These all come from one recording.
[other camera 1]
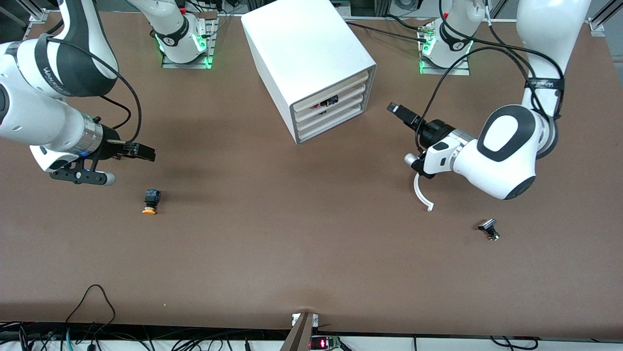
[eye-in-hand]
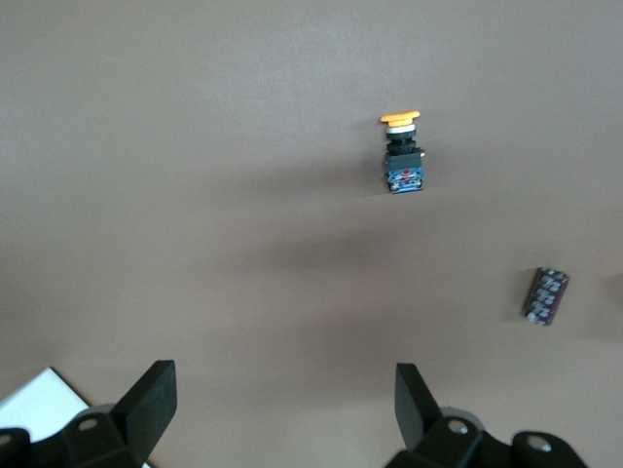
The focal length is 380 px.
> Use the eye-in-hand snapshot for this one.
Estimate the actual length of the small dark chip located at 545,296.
Approx. 6cm
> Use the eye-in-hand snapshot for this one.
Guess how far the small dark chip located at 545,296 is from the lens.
Approx. 42cm
